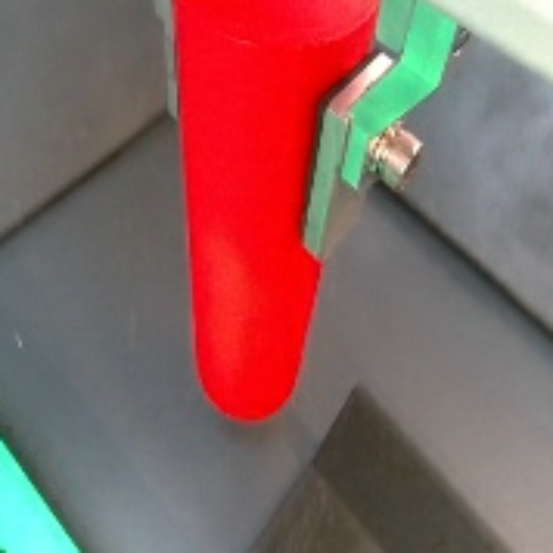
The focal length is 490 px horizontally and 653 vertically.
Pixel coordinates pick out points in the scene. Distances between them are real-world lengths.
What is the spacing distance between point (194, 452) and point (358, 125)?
182 mm

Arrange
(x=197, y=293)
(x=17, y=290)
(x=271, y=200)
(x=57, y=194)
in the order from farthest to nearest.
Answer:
(x=57, y=194)
(x=17, y=290)
(x=197, y=293)
(x=271, y=200)

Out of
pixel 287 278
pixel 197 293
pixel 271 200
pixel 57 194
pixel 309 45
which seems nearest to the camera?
pixel 309 45

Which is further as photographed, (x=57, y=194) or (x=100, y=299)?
(x=57, y=194)

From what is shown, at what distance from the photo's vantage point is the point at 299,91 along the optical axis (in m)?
0.118

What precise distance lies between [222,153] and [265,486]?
0.528 ft

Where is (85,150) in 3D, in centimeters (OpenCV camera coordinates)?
(-13.1, -6.5, 31.9)

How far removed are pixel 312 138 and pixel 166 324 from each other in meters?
0.179

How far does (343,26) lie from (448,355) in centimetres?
21.8

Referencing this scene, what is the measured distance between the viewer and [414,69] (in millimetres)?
113

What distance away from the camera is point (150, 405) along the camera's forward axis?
0.264 metres

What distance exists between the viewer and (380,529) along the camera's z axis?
0.789ft

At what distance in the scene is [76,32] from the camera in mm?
308

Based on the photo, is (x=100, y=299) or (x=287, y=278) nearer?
(x=287, y=278)

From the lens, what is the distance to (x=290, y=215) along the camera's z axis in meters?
0.148

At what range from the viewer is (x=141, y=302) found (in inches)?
11.42

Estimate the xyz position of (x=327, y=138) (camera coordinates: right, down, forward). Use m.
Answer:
(0.012, -0.026, 0.121)

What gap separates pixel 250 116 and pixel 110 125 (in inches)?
9.41

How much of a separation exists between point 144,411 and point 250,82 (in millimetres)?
184

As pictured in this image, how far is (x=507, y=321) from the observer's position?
0.314 metres

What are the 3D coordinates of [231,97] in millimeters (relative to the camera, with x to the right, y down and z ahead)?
(-11, -33, 120)

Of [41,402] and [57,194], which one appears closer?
[41,402]

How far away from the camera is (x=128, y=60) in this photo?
1.091 feet
